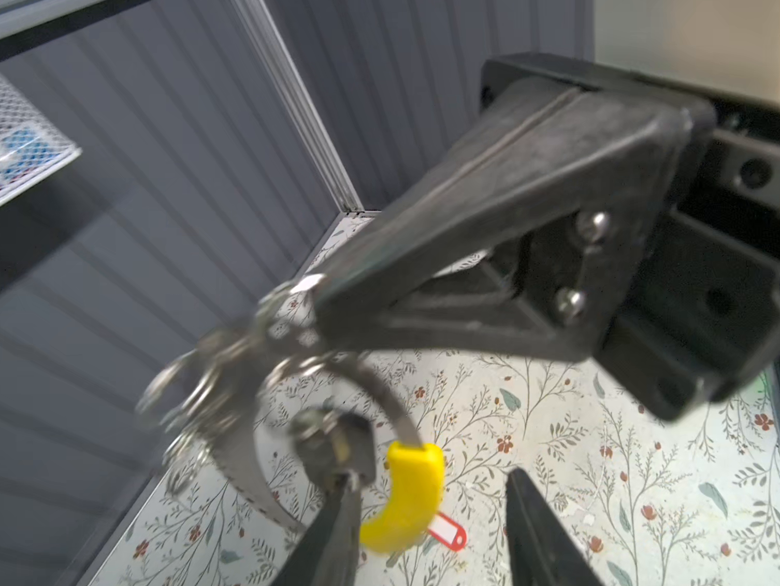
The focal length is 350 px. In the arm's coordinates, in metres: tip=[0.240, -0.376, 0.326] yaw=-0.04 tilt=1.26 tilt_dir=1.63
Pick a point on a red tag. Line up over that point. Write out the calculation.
Red tag: pixel (446, 530)
Going straight down, the gripper lands at: (441, 506)
Offset right in the image ≈ -0.075 m
Offset up in the image ≈ 0.058 m (measured in the arm's xy plane; from this camera angle, the point appears below the landing spot)
Image right, in the arm's axes = (cos(yaw), sin(yaw)) = (cos(-0.04), sin(-0.04)) = (0.999, -0.040)
Image up, in the arm's axes = (-sin(yaw), cos(yaw)) = (0.040, 0.999)
Move = offset right × image right + offset up × image up = -0.075 × (0.999, -0.040) + 0.058 × (0.040, 0.999) = (-0.073, 0.061) m
Goal = tip + move = (0.240, -0.376) + (-0.073, 0.061) = (0.167, -0.315) m
Length of the move = √((-0.073)² + 0.061²) = 0.095 m
Already lined up (within 0.02 m)? 0.095 ≥ 0.02, so no
